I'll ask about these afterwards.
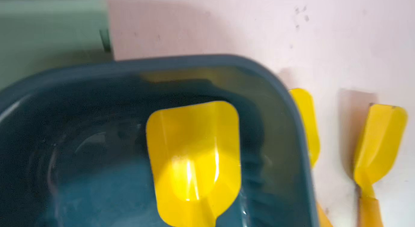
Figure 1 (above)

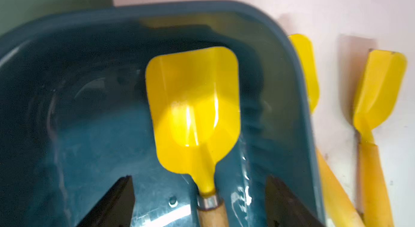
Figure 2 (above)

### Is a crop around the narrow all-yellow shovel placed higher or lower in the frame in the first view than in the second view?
Lower

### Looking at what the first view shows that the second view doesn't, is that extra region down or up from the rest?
Up

